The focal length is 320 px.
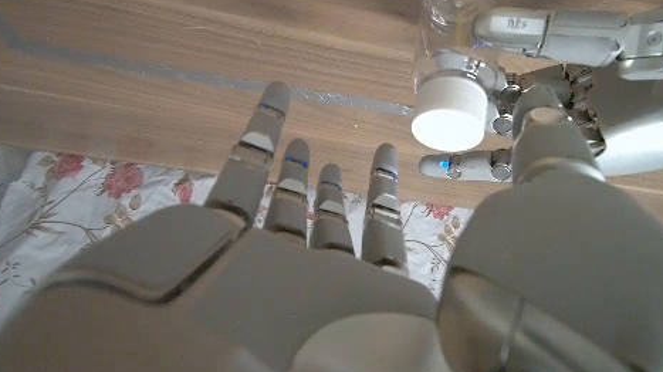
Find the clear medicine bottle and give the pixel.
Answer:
[462,43]

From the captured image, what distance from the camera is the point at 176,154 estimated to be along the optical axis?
0.538m

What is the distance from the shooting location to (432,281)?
568mm

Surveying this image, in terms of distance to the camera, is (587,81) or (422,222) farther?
(422,222)

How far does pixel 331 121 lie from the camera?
40.7 cm

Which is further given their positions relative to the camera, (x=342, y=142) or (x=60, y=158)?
(x=60, y=158)

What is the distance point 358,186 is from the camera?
1.890 feet

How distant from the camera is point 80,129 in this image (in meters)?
0.506

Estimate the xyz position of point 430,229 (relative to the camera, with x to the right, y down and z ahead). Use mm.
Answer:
(197, 78, 599)

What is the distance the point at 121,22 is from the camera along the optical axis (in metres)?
0.313

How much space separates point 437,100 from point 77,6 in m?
0.334

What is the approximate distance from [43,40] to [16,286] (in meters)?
0.352

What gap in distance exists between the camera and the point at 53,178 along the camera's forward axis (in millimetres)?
574

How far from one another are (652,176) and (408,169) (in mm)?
377

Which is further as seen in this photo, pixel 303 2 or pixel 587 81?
pixel 303 2

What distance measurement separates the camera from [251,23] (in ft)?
0.957

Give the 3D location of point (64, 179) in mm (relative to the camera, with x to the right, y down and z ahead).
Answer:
(-428, -11, 574)

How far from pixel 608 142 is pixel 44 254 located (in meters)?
0.697
